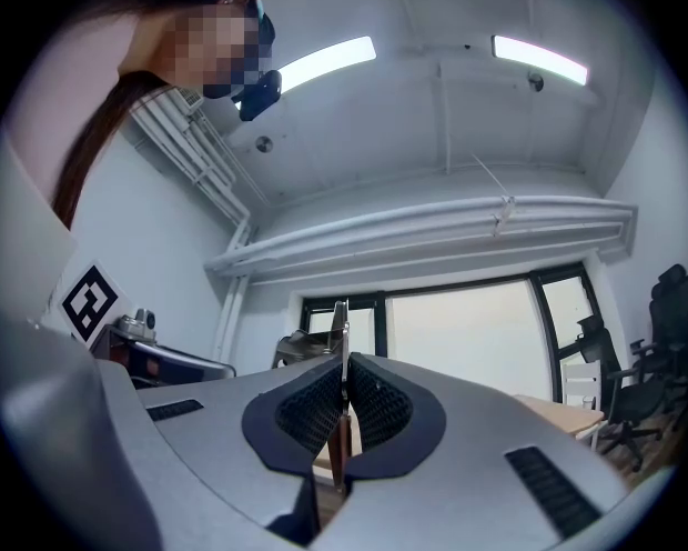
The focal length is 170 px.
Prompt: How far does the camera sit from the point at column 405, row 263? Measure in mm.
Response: 1440

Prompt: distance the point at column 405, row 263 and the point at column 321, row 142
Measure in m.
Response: 1.667

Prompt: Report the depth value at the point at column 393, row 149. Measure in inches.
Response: 64.2

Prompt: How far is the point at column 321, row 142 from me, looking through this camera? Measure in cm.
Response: 162.9

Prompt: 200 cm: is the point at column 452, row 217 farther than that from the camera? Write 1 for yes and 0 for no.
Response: 0

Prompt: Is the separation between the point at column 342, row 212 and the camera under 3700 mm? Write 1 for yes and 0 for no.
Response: 1

